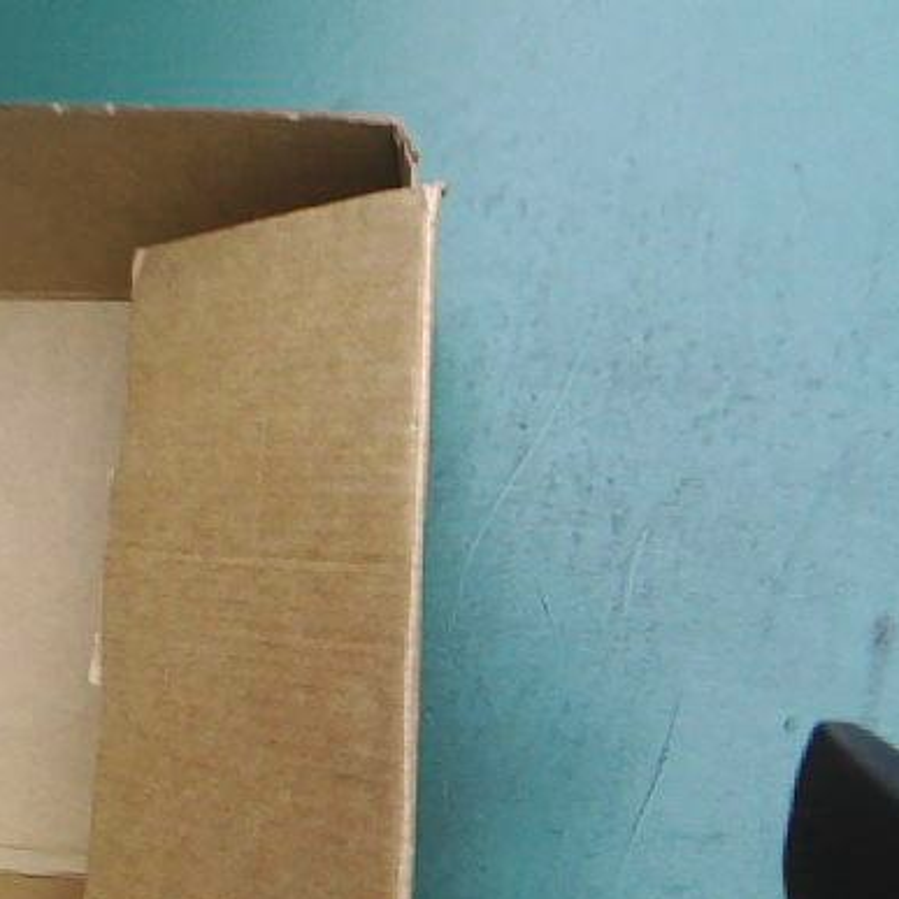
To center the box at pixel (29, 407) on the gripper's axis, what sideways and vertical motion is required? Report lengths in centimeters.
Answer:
Left by 10.8 centimeters, then down by 2.6 centimeters.
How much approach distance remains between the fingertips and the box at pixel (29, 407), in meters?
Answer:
0.245 meters.
